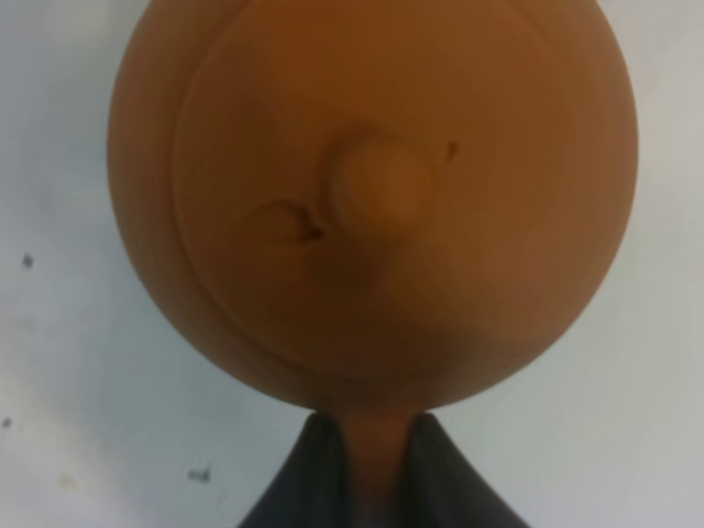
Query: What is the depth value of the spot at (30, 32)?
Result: 172 millimeters
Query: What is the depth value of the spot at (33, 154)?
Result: 184 millimeters
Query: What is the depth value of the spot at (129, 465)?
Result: 223 millimeters
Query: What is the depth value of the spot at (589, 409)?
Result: 204 millimeters
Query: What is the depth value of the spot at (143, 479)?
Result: 225 millimeters
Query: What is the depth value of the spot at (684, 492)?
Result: 213 millimeters
